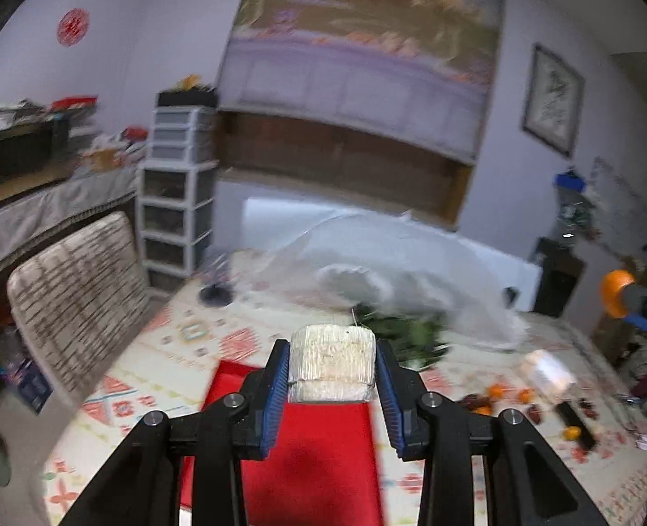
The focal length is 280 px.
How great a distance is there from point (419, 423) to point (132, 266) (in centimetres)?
78.1

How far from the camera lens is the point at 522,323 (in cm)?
67.2

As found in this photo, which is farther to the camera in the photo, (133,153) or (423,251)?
(133,153)

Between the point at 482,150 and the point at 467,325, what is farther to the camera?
the point at 482,150

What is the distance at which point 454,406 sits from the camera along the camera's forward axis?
2.80 inches

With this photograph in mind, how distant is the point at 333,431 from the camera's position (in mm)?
334

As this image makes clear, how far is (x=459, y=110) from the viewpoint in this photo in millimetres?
1234

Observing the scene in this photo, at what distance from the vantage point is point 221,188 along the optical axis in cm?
154.0

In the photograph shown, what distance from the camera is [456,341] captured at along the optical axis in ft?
1.904

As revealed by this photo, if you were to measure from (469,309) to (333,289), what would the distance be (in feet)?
1.120

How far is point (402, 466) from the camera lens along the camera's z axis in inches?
11.49

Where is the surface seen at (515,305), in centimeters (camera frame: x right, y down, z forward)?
(89.7, 18.8, 104.8)

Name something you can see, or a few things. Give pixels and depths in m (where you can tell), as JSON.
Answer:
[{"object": "drawer tower", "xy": [177, 197], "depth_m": 1.302}, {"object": "clear mesh food cover", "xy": [406, 264]}, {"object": "red tray", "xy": [316, 470], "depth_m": 0.273}, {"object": "padded chair", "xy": [79, 304]}]

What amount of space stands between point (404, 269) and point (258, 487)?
580mm

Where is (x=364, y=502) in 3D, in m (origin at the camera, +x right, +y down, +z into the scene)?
(0.046, 0.287, 0.237)

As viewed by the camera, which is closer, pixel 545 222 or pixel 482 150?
pixel 482 150

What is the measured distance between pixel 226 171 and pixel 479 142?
4.963 ft

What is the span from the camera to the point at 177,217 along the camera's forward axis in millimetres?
1342
